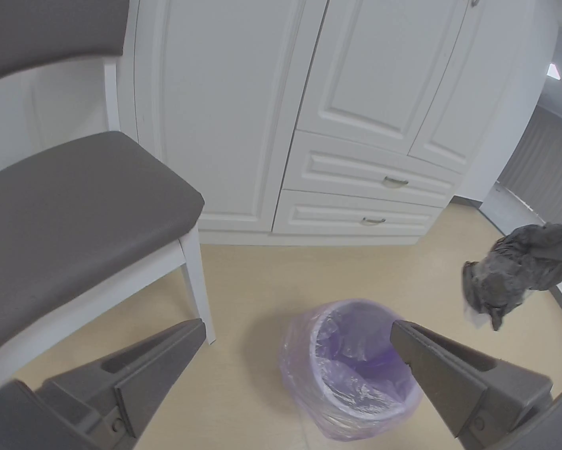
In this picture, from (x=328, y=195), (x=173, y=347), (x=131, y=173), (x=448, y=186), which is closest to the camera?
(x=173, y=347)

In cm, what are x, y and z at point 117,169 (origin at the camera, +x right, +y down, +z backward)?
(-22.7, -7.6, -23.7)

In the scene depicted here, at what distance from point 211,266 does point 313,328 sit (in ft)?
1.483

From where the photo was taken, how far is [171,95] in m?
0.395

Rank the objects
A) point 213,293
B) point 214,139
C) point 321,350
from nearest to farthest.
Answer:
point 321,350, point 214,139, point 213,293

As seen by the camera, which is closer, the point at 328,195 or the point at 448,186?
the point at 328,195

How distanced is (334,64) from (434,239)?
116.8 centimetres

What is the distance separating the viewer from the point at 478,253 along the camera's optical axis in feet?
3.478

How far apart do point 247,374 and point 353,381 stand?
28.1 cm

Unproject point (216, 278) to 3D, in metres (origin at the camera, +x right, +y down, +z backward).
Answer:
(-0.209, 0.173, -0.643)

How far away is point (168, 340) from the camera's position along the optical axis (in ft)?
0.232

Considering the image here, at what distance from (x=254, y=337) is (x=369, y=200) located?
23.15 inches

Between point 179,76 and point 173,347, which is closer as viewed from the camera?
point 173,347

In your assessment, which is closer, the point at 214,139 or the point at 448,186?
the point at 214,139

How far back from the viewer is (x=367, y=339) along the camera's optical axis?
38.8 centimetres

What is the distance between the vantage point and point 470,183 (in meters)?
1.488

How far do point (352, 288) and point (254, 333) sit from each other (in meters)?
0.384

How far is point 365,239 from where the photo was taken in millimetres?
852

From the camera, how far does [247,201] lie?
0.631 metres

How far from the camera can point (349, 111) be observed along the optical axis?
48.1 centimetres

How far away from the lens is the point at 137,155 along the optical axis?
273 millimetres

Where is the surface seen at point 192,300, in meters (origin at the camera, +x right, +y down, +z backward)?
(-0.159, 0.133, -0.340)

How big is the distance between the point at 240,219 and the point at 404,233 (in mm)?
743
